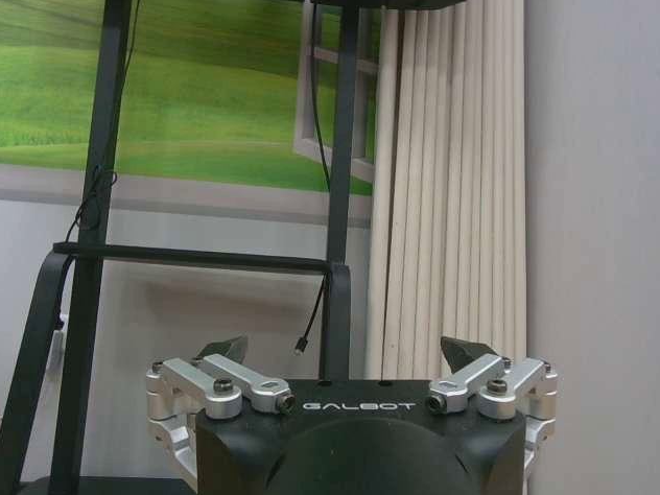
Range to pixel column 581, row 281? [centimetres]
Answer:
81.9 cm
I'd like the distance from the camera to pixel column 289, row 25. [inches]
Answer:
40.9 in
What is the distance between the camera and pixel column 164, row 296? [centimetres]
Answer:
95.2 cm
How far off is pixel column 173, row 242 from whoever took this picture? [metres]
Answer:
0.963 m
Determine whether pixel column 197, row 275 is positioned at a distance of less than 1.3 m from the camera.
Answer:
yes
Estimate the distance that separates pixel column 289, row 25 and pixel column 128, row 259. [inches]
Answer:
28.1 in
